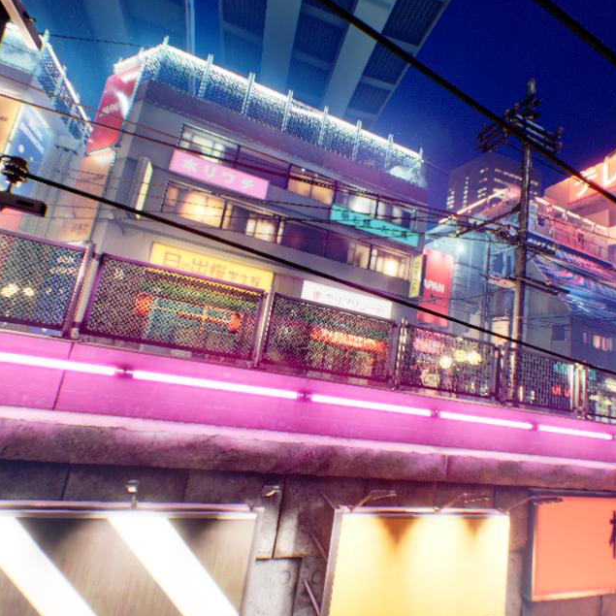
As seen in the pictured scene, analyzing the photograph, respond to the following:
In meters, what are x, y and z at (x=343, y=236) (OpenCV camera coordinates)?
(2.01, -4.00, 17.25)

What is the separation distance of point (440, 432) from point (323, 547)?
2615 mm

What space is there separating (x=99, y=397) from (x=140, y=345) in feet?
35.8

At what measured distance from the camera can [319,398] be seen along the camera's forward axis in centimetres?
445

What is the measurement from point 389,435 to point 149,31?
3602cm

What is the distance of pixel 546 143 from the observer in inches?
338

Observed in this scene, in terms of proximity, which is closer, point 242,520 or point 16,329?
point 242,520

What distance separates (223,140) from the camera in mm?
15571

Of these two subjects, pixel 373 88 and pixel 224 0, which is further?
pixel 373 88

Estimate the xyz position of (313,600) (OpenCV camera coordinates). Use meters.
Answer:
(0.07, 3.42, 3.64)

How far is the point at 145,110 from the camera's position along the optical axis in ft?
47.2

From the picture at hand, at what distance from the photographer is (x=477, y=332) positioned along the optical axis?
21916 mm

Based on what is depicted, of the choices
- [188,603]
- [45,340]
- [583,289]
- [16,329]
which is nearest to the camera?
[188,603]

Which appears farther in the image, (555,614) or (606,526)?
(606,526)

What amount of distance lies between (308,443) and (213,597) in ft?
5.64

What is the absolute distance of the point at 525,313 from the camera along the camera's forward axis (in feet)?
77.3

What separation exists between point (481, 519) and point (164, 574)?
3.93 metres

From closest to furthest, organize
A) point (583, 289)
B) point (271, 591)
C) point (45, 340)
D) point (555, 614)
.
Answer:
1. point (45, 340)
2. point (271, 591)
3. point (555, 614)
4. point (583, 289)

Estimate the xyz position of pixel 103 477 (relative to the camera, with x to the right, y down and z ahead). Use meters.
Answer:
(-2.23, 1.85, 3.39)

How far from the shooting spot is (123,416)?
383cm

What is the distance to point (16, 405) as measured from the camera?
3.50m

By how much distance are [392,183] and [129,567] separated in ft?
64.5

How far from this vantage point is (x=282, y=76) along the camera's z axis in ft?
81.4
